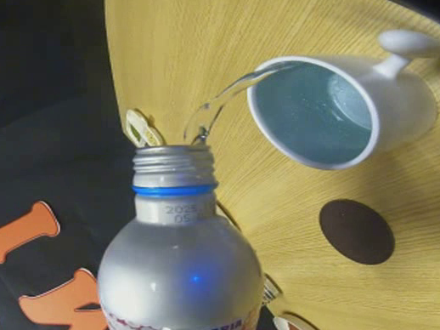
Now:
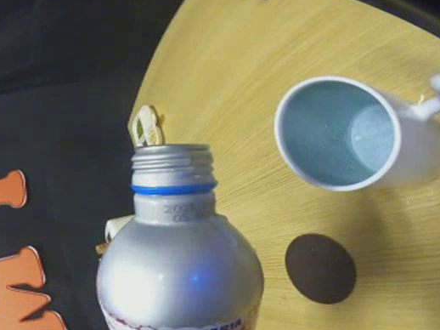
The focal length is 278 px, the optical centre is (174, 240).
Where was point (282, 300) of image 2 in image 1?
[333, 267]
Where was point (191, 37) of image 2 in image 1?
[143, 35]
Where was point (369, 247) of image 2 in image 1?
[394, 203]
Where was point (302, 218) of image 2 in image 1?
[322, 186]
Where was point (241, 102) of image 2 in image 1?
[221, 87]
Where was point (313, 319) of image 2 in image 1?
[367, 280]
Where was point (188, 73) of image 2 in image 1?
[158, 69]
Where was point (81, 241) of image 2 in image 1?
hidden
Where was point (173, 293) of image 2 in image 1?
moved
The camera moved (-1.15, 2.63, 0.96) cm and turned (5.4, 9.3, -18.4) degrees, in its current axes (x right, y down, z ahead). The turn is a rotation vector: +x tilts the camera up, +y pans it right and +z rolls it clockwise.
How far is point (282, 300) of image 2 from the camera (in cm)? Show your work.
Match in image 1: (333, 267)
Lens distortion: too large to triangulate
Depth ≈ 26.3 cm
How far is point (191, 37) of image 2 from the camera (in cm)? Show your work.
Match in image 1: (143, 35)
Lens distortion: too large to triangulate
Depth ≈ 25.2 cm
